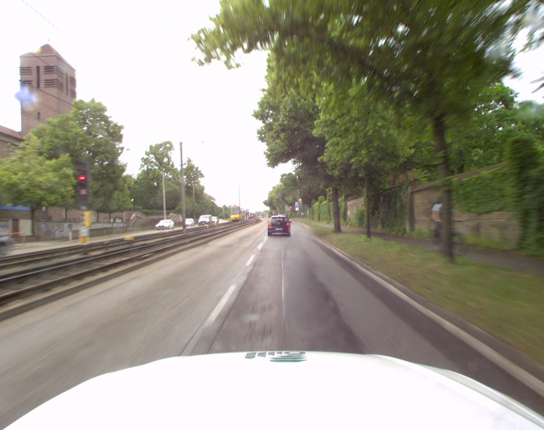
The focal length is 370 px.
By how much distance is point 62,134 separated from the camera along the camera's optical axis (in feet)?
134

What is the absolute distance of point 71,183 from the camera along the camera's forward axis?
4032 cm

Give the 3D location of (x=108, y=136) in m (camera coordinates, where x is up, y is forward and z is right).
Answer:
(9.31, 44.00, -19.52)

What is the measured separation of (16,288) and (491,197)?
13.8m

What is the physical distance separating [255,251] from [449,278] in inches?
338

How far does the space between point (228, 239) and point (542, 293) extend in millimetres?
17660

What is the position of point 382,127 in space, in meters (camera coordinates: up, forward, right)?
(3.80, 16.33, 4.86)

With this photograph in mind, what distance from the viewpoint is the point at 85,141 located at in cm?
4128

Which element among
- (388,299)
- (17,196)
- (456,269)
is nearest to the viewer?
(388,299)

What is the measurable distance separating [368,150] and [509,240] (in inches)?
253

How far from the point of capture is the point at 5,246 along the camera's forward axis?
1631 cm

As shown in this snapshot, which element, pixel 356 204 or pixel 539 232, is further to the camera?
pixel 356 204

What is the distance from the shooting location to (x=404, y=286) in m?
6.85

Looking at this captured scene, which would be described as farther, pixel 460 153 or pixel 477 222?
pixel 460 153

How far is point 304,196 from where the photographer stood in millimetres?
61023

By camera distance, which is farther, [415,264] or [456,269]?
[415,264]

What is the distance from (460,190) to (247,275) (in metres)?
9.36

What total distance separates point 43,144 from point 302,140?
33.6 metres

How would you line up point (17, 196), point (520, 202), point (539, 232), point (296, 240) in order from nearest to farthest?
point (539, 232) < point (520, 202) < point (296, 240) < point (17, 196)

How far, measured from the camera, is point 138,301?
6.56 m

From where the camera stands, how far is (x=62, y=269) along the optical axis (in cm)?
1131

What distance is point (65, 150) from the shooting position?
1601 inches

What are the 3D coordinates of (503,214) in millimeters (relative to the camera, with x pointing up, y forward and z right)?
(28, 11768, 7324)
